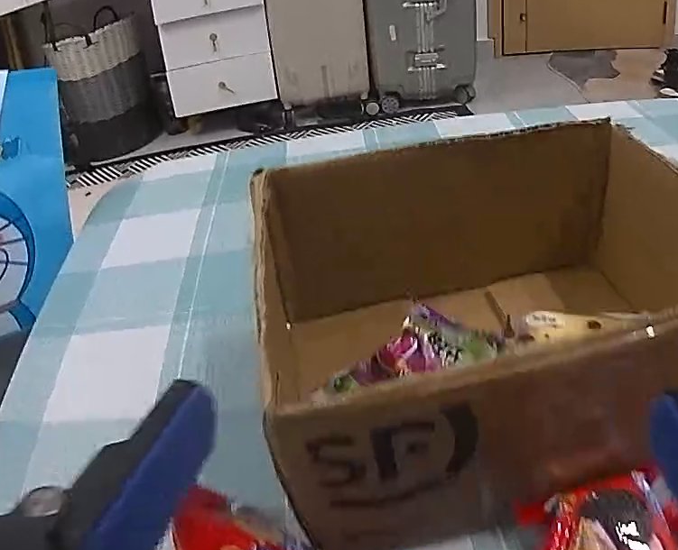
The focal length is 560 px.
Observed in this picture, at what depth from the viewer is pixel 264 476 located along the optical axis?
25.8 centimetres

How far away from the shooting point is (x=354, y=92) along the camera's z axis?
1759mm

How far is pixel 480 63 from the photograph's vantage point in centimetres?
214.2

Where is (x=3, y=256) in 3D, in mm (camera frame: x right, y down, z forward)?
(-331, -10, 470)

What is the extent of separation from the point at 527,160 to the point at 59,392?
317 mm

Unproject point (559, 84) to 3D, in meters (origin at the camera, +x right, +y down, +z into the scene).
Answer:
(0.813, -0.715, 1.869)

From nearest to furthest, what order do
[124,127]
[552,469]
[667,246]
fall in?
[552,469]
[667,246]
[124,127]

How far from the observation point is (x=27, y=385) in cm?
32.6

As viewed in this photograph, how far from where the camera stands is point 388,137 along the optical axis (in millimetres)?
542

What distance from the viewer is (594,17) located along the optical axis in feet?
6.856

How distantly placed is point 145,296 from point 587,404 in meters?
0.314

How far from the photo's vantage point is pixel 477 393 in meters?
0.161

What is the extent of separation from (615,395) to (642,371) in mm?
13

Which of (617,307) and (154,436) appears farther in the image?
(617,307)

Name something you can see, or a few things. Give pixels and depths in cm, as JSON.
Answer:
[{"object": "brown cardboard box", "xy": [530, 252], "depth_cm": 31.7}]

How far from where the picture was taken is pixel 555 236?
313 millimetres

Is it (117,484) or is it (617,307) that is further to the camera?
(617,307)

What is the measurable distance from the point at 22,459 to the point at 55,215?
0.953ft
